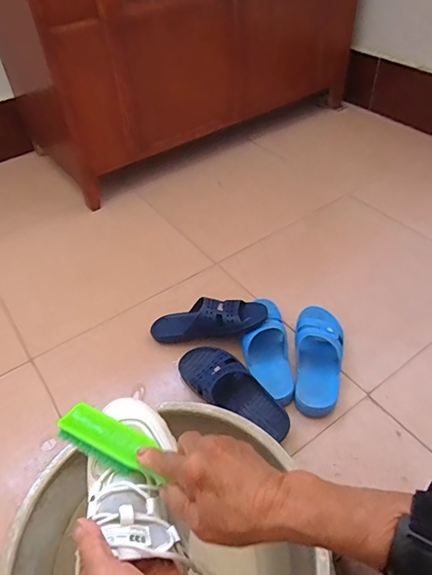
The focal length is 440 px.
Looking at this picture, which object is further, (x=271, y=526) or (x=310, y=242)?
(x=310, y=242)

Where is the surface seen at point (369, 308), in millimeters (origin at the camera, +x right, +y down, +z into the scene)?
(348, 49, 1006)

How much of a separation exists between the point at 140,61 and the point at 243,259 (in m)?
0.613

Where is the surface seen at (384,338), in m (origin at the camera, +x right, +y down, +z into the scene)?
(0.359, 0.109, 0.941)

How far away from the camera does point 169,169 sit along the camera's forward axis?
1.458 meters

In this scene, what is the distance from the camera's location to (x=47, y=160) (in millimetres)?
1515

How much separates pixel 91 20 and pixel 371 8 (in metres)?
0.883

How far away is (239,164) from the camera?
1420 mm

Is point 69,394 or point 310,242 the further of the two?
point 310,242

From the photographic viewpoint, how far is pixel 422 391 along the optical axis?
2.808ft

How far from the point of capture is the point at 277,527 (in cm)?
30.5

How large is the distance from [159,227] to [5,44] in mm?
736

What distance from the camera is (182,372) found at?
2.906ft

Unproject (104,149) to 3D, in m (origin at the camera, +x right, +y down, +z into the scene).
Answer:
(-0.305, -0.377, 1.204)

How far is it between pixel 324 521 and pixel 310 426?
20.77 inches

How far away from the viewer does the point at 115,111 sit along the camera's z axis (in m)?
1.171

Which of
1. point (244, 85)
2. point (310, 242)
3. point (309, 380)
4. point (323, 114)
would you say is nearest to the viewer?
point (309, 380)

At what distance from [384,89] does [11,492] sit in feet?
5.160

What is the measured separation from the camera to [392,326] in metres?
0.967

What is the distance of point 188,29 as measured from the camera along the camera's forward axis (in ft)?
3.907

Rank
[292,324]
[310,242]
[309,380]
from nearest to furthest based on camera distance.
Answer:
[309,380]
[292,324]
[310,242]

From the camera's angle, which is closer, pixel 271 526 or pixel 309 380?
pixel 271 526

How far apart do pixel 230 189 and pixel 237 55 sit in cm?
40.2
